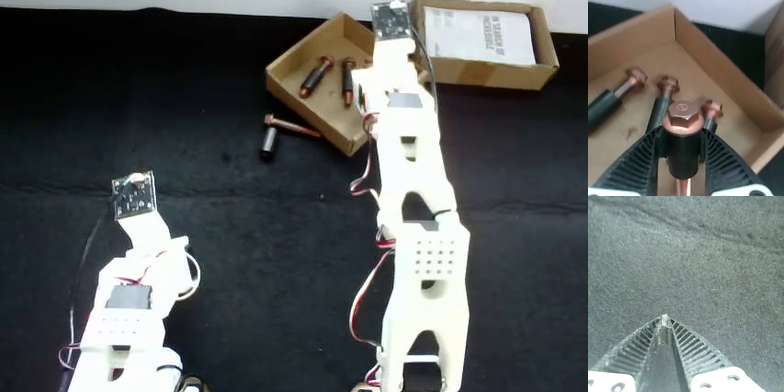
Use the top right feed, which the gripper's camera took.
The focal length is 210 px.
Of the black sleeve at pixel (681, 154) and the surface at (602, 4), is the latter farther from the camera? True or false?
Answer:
true
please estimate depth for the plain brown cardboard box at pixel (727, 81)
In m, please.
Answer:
0.196
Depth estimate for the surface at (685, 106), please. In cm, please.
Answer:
11.7
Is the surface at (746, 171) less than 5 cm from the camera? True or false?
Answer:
false
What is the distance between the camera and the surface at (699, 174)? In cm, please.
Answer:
17.9
